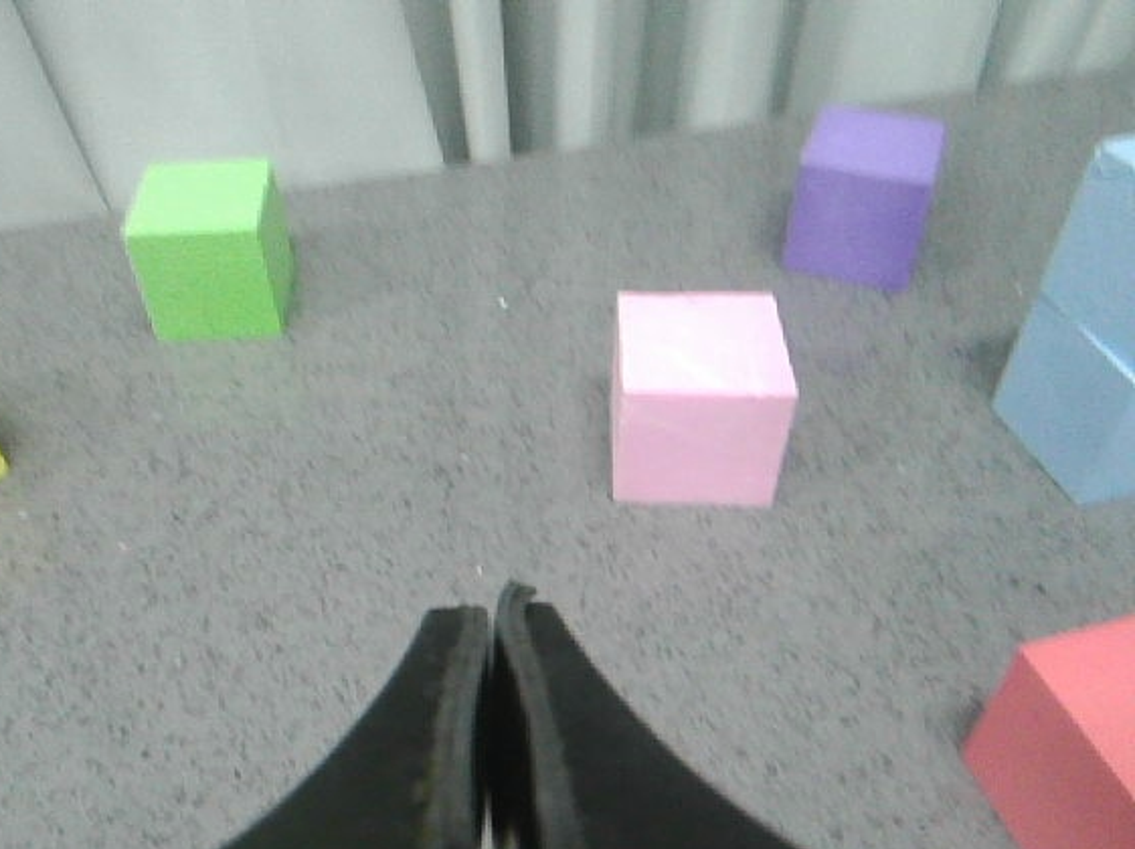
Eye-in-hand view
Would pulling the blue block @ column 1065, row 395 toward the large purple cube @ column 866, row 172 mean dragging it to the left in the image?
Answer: yes
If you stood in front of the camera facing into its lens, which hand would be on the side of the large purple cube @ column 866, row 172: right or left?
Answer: left
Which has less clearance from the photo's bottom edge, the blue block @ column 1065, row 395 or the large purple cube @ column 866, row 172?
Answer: the blue block
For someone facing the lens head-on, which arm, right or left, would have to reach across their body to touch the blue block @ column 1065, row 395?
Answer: right
